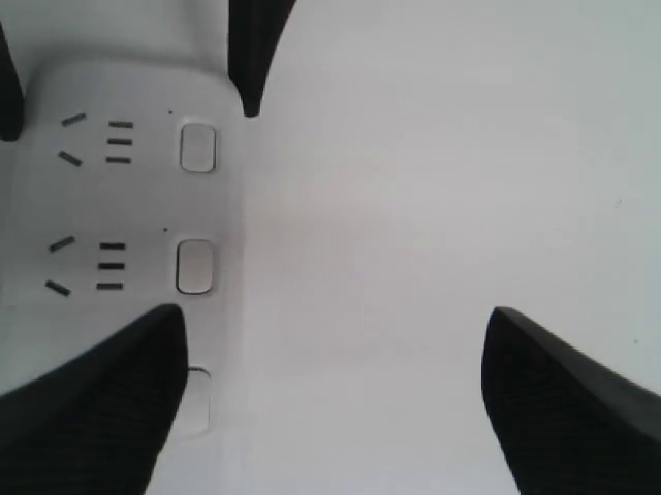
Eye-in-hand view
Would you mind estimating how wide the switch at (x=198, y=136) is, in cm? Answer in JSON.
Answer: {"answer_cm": 1.1}
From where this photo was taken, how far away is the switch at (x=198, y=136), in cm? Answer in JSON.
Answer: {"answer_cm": 17.8}
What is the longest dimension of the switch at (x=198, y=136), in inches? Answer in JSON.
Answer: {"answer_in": 0.7}
